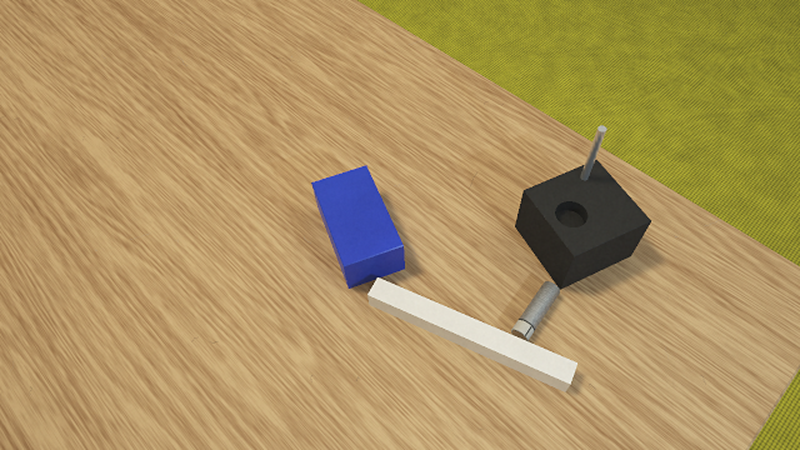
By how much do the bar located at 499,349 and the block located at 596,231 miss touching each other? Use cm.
around 6 cm
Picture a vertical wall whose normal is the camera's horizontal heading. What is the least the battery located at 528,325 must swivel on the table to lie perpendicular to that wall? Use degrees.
around 40 deg
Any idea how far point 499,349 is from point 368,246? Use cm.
around 12 cm
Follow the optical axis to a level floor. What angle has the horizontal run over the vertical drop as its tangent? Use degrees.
around 34 deg
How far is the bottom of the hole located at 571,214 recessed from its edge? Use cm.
around 1 cm
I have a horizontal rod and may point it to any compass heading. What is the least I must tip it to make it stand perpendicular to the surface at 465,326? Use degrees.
around 90 deg
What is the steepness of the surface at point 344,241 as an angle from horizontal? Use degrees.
around 0 deg
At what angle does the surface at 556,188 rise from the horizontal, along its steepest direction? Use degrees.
around 0 deg
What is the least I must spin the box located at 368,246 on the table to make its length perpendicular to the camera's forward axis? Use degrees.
around 69 deg
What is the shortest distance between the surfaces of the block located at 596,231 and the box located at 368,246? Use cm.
around 10 cm
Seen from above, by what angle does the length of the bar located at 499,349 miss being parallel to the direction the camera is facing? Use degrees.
around 61 deg
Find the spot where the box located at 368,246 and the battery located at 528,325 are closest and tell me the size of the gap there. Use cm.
around 10 cm
